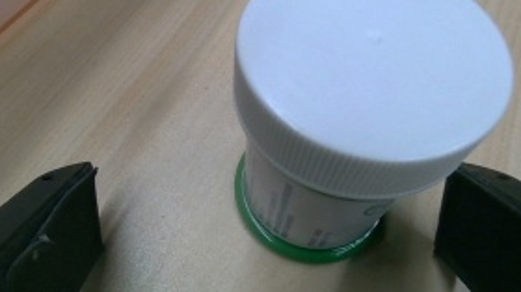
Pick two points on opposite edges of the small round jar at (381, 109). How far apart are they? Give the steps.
True span ≈ 3.7 cm
Edge pixels: (237, 109), (505, 109)
Span in the image = 505 - 237 = 268 px
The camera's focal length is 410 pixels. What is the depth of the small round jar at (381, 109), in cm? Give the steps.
Distance = focal length × true span / span in the image = 410 × 3.7 / 268 = 5.7 cm
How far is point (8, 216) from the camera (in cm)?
6.4
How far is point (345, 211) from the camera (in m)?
0.07
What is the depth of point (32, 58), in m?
0.13
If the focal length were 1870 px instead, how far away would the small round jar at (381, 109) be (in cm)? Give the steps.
Distance = focal length × true span / span in the image = 1870 × 3.7 / 268 = 25.8 cm
